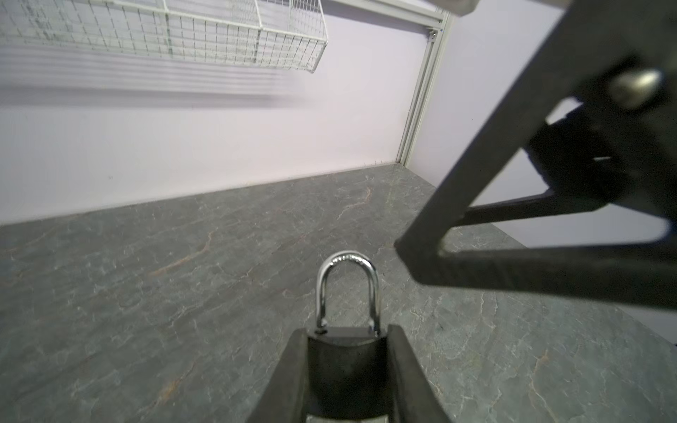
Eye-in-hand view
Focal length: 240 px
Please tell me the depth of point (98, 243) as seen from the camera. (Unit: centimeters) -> ~38.1 centimeters
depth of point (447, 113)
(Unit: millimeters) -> ~704 millimeters
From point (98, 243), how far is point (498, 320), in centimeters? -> ~65.0 centimeters
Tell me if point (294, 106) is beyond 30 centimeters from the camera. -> yes
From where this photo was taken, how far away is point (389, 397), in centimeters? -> ~8.6 centimeters
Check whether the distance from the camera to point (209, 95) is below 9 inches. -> no
